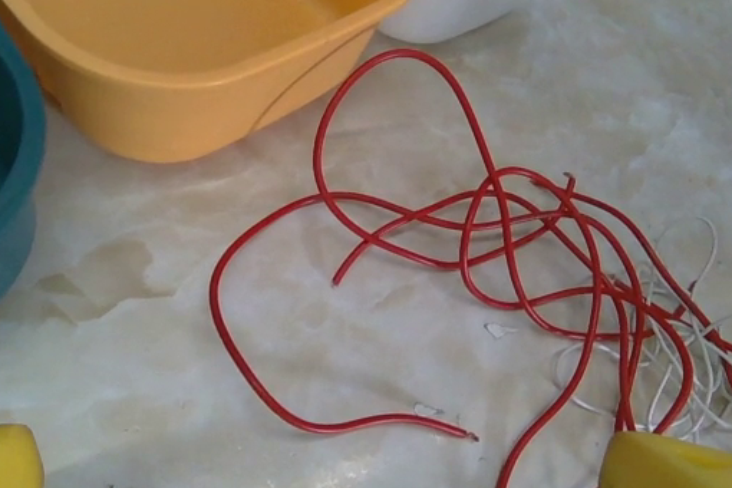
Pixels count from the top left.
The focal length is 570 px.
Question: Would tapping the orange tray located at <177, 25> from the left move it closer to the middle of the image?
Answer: Yes

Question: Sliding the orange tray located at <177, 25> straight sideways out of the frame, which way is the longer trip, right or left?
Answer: Right

